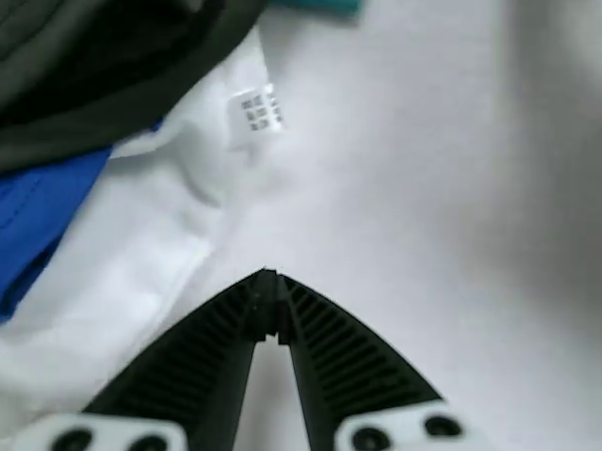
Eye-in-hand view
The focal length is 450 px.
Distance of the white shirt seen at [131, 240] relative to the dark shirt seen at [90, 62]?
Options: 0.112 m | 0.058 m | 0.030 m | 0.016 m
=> 0.058 m
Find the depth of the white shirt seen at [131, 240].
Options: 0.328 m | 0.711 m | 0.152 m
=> 0.152 m
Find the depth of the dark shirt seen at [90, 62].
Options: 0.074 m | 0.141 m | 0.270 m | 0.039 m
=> 0.141 m
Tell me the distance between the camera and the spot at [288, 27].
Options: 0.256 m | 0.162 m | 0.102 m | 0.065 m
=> 0.162 m
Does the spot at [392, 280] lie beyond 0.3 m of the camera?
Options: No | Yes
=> No
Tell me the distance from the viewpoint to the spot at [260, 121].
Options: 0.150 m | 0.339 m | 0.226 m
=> 0.150 m
